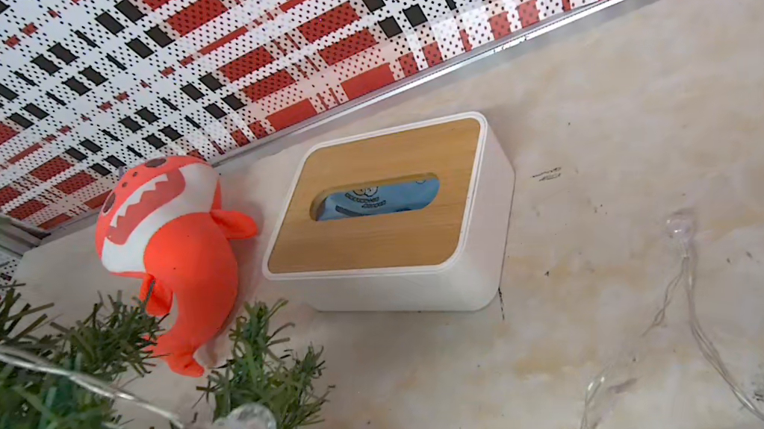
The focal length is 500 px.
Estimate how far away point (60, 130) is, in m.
0.646
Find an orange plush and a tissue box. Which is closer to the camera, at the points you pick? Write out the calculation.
Orange plush: pixel (166, 230), depth ~ 46.1 cm
Tissue box: pixel (420, 257), depth ~ 32.8 cm
Compare the depths: 32.8 < 46.1
Answer: tissue box
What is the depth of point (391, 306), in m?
0.383
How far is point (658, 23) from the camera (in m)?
0.413
